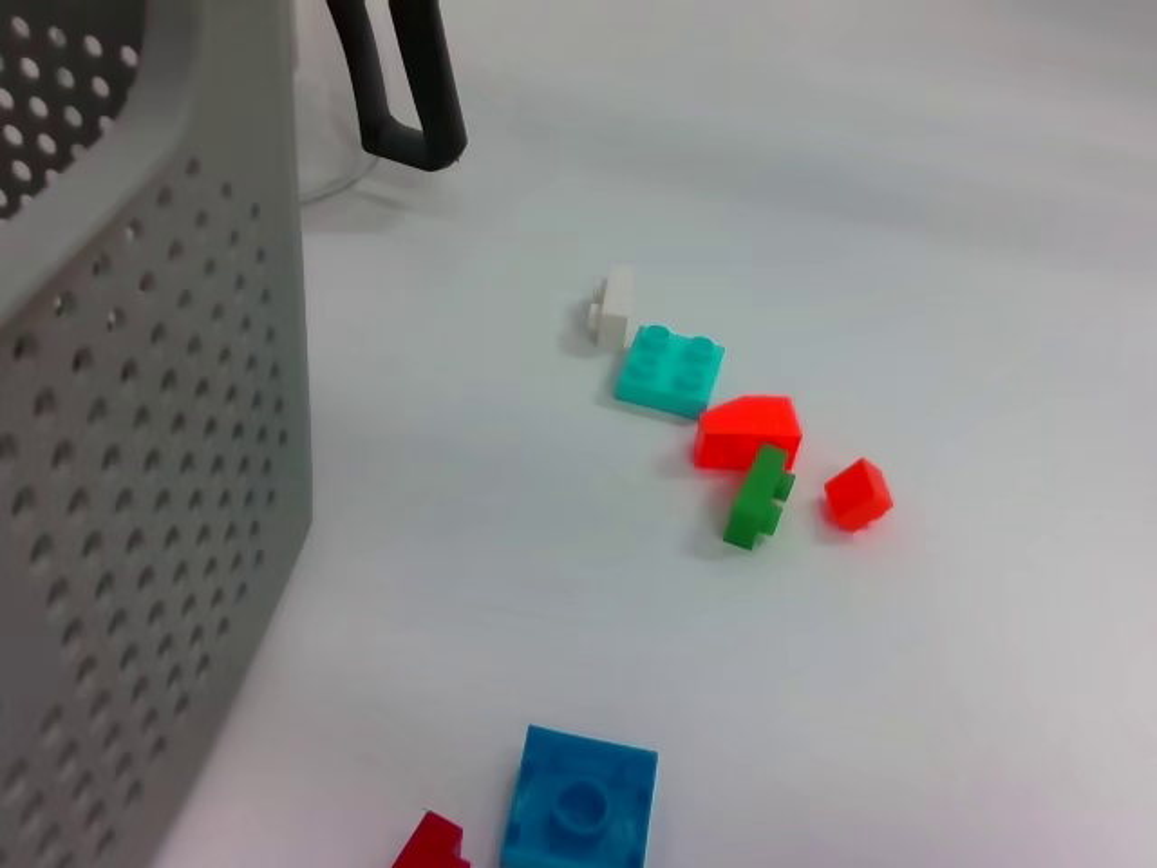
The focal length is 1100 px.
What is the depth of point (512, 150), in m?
0.48
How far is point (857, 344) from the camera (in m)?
0.40
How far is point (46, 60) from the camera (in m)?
0.27
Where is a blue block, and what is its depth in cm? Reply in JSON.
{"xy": [579, 807], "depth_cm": 25.1}
